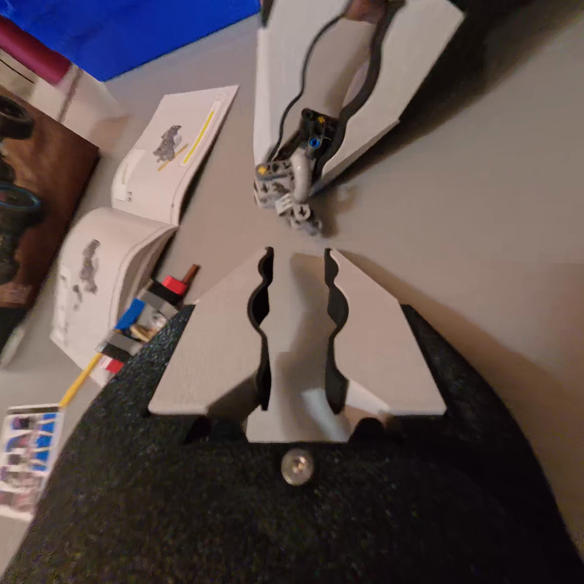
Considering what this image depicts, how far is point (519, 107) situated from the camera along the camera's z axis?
0.12m

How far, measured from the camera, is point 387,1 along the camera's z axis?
135 mm

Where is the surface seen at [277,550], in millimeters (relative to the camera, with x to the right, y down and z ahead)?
(-2, 38, 43)

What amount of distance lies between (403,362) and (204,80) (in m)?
0.31

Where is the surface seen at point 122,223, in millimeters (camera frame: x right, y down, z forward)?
(-144, -59, 232)

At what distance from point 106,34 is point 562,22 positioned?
396 mm

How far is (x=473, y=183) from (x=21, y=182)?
1.224ft

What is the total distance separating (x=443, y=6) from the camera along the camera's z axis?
0.325 feet

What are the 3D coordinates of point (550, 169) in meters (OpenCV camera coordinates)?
(0.115, -0.055, 0.115)

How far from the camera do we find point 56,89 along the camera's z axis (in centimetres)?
43.8

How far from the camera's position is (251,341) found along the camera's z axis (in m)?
0.08

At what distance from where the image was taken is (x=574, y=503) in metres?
0.09

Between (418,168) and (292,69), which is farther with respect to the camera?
(418,168)

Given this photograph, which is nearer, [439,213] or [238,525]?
[238,525]

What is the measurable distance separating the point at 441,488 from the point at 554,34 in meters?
0.21

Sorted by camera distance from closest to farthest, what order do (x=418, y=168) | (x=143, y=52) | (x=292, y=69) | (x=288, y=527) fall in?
(x=288, y=527)
(x=292, y=69)
(x=418, y=168)
(x=143, y=52)

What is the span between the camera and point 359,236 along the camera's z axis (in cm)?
14.9

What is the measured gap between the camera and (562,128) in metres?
0.12

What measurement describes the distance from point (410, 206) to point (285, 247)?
7.5cm

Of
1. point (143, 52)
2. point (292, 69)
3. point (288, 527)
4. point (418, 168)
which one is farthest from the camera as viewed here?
point (143, 52)

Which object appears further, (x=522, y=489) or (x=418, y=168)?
(x=418, y=168)

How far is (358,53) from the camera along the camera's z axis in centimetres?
17.8

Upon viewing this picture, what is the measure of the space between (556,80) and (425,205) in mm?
81
